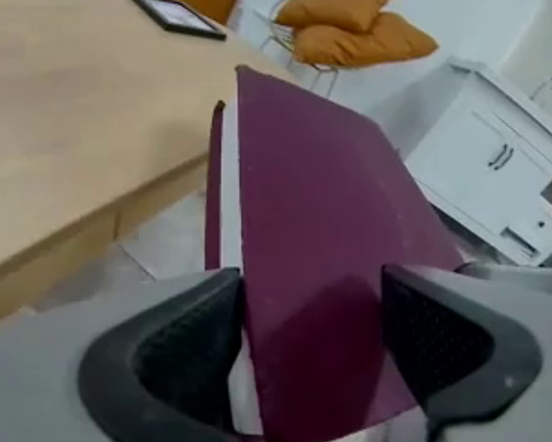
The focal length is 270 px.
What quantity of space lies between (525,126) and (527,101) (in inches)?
4.40

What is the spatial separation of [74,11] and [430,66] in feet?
5.022

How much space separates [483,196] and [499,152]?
21.6cm

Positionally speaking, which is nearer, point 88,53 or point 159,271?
point 88,53

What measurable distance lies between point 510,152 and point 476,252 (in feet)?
2.002

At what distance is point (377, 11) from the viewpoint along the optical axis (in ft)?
2.572

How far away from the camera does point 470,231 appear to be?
1406 millimetres

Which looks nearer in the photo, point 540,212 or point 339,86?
point 540,212

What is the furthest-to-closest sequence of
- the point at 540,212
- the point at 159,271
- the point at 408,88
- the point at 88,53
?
the point at 408,88
the point at 540,212
the point at 159,271
the point at 88,53

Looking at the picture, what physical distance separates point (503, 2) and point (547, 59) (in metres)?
0.432

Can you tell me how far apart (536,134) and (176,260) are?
134.1cm

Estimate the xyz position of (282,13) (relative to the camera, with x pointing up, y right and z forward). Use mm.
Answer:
(780, 4, 856)

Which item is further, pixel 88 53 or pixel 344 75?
pixel 344 75

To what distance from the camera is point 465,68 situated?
0.904 metres

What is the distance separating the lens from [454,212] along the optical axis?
1126 millimetres

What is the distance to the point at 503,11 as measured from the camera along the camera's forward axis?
33.53 inches

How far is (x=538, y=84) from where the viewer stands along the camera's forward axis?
1.010 metres

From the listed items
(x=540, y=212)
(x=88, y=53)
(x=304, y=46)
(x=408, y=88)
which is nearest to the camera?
(x=88, y=53)

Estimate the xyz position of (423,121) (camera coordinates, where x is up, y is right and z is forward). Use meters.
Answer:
(0.535, 0.832, 1.346)

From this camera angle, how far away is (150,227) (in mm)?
679

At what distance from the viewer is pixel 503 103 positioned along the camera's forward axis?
78.3cm

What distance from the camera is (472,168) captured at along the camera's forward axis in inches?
38.77

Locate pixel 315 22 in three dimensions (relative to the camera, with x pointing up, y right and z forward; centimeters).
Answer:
(69.4, 12.6, 79.9)
